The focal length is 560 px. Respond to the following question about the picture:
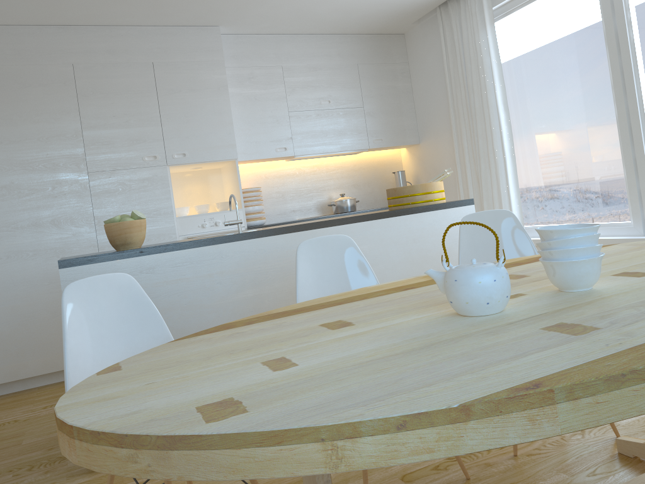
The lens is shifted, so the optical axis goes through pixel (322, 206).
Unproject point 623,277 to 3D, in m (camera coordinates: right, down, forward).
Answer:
(0.78, 0.18, 1.45)

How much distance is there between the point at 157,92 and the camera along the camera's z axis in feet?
15.0

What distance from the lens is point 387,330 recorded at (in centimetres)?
123

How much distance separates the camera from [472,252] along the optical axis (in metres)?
2.55

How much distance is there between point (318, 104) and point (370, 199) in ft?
3.99

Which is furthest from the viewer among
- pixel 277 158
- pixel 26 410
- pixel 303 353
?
pixel 277 158

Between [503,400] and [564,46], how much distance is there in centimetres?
397

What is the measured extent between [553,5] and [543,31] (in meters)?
0.20

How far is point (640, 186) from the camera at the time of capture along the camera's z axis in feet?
12.0

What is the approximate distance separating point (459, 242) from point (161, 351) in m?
1.59

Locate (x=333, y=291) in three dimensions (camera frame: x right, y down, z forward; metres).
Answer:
(0.05, 0.35, 2.31)

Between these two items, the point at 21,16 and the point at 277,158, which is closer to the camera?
the point at 21,16

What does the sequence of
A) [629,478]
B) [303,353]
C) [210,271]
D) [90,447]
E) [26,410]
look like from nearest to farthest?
1. [90,447]
2. [303,353]
3. [629,478]
4. [210,271]
5. [26,410]

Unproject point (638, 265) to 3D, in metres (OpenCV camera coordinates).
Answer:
(0.91, 0.17, 1.60)

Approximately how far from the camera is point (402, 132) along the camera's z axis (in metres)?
5.70

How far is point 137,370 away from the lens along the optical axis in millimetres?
1188

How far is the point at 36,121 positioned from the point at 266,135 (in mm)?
1885

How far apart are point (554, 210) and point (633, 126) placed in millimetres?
946

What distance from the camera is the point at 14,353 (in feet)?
13.2

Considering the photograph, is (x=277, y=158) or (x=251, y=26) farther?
(x=277, y=158)

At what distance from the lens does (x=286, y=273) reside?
118 inches

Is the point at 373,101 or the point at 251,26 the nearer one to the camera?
the point at 251,26

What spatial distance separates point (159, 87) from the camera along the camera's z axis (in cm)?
457
